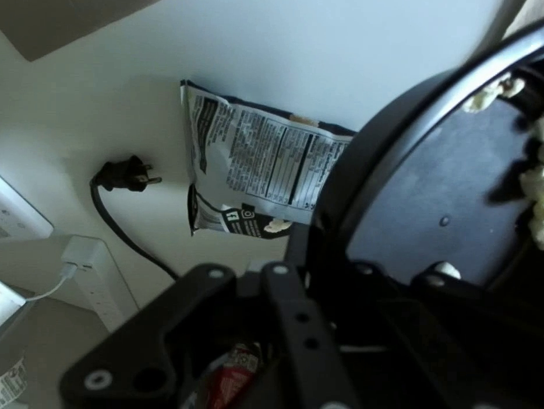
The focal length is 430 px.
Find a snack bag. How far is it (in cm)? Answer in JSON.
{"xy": [264, 157], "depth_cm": 29.1}
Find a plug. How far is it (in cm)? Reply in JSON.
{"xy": [123, 174], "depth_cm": 37.8}
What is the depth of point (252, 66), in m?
0.276
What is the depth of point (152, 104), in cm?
32.6
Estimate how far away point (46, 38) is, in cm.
30.1
